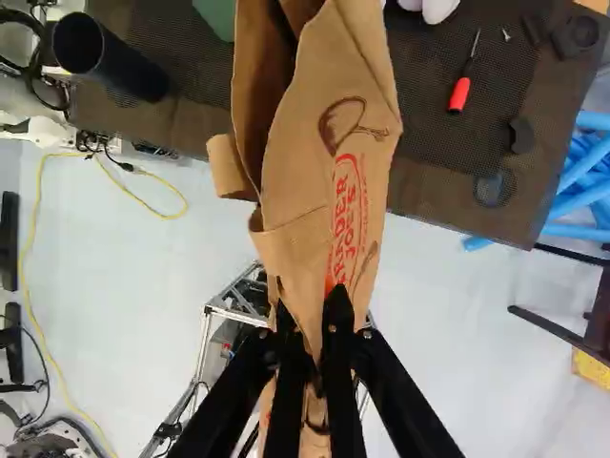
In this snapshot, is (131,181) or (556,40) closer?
(556,40)

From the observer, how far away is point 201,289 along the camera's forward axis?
49.85 inches

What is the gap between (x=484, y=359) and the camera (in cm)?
123.9

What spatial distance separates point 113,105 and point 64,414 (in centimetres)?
217.5

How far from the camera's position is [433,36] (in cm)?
44.5

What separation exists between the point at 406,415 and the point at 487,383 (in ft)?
5.542

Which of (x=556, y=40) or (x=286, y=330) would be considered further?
(x=556, y=40)

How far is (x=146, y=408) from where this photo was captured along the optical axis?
4.611 ft

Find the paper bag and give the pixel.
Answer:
(356, 125)

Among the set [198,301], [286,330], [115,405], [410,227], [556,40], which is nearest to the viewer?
[286,330]

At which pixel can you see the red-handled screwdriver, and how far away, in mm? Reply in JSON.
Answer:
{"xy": [459, 93], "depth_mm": 443}

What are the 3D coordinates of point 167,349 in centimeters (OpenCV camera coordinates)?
(-86.1, 66.1, 133.3)

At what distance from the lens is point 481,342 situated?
4.019 feet

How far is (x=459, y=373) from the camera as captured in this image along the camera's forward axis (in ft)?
4.127

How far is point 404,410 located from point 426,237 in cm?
119.8

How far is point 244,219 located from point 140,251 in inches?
24.37

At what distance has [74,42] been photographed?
1.109ft

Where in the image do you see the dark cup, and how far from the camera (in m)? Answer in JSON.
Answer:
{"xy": [109, 59], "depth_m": 0.338}

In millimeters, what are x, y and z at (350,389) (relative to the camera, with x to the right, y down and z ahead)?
(16, 65, 97)

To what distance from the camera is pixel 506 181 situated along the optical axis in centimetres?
48.6
